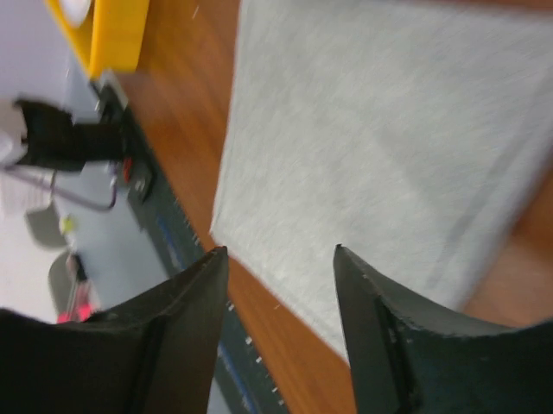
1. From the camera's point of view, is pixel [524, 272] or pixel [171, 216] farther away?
Pixel [171, 216] is more distant.
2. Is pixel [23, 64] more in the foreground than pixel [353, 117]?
No.
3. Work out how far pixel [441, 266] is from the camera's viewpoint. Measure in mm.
Close to 209 mm.
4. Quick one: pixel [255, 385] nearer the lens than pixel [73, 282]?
Yes.
